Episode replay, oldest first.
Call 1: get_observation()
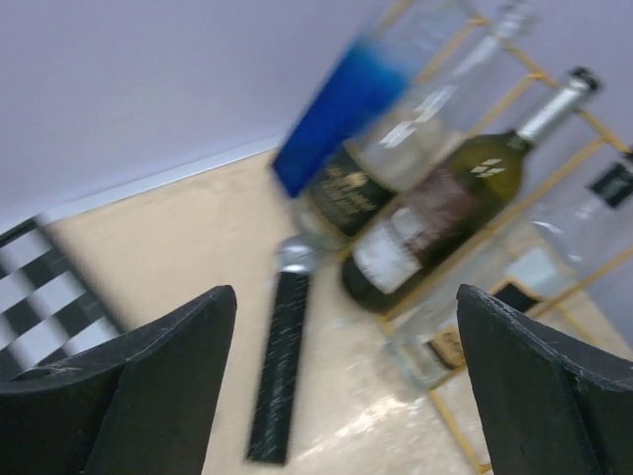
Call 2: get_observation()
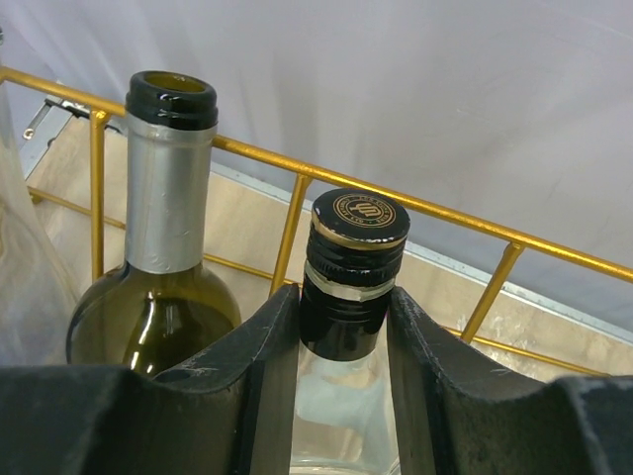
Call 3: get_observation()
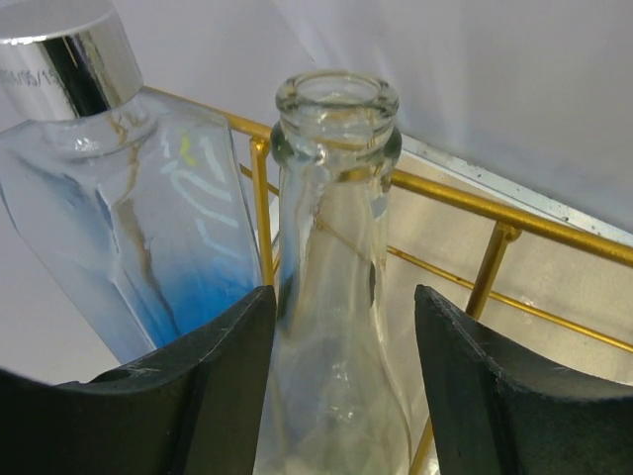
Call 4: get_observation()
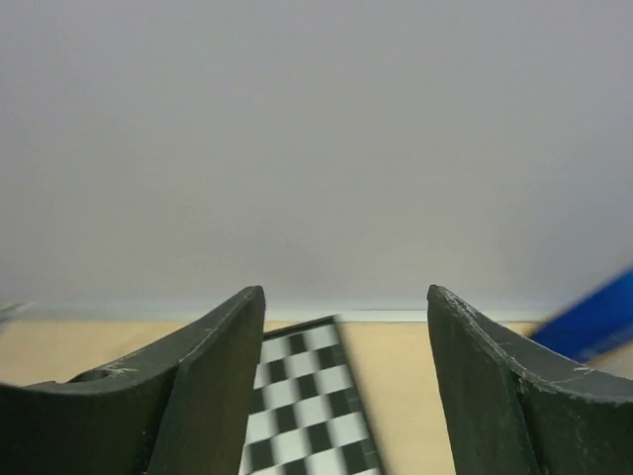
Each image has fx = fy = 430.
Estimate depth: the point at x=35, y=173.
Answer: I'd estimate 58.3 centimeters.
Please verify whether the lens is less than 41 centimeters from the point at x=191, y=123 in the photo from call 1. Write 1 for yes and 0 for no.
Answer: 0
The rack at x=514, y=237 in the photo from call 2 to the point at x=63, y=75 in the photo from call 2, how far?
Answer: The distance is about 43.0 centimeters.
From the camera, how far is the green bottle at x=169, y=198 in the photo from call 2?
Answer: It's 15.5 centimeters away.
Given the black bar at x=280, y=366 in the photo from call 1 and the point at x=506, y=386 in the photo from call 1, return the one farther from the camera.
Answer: I'd go with the black bar at x=280, y=366 in the photo from call 1.
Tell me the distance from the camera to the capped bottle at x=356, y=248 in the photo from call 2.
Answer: Around 11.3 centimeters.
